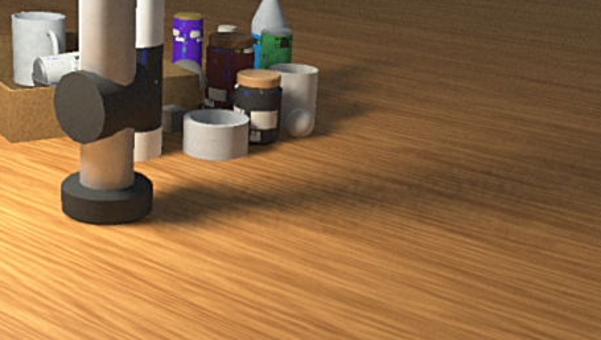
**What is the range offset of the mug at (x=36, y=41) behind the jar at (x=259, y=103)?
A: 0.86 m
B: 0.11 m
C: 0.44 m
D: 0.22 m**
D

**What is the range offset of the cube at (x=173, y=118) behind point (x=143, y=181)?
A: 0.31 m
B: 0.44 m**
A

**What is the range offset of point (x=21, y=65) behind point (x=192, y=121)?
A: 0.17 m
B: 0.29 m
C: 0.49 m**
B

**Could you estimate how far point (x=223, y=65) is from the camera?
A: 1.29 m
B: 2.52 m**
A

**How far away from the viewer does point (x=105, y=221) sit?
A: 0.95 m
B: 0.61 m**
A

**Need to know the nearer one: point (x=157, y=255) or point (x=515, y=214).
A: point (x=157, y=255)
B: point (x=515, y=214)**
A

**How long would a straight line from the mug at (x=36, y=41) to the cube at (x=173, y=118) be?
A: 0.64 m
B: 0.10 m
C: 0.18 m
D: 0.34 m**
D

